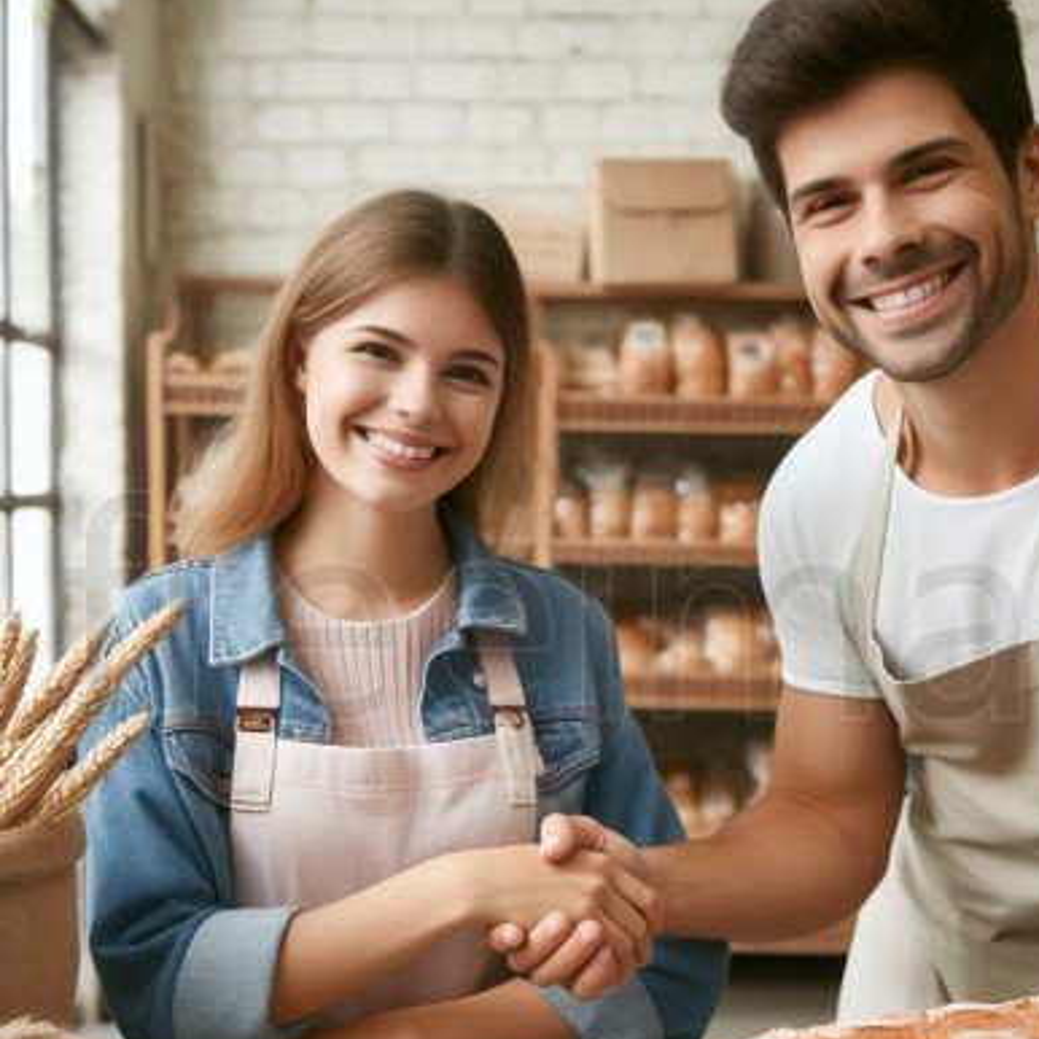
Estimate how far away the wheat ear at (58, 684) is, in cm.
112.6
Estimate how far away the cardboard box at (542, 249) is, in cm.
449.6
